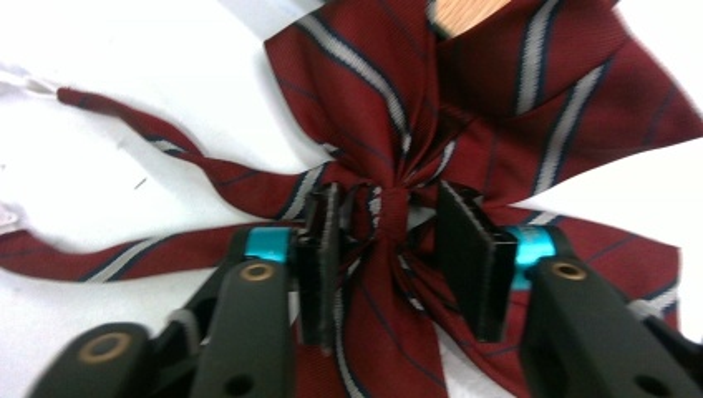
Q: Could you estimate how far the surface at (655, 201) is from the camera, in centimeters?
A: 11.7 cm
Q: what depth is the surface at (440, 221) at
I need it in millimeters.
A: 92 mm
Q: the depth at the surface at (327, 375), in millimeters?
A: 97 mm
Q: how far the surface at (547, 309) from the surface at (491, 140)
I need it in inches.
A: 2.6 in
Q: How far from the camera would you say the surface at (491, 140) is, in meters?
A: 0.113 m
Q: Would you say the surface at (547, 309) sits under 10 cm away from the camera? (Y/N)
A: Y
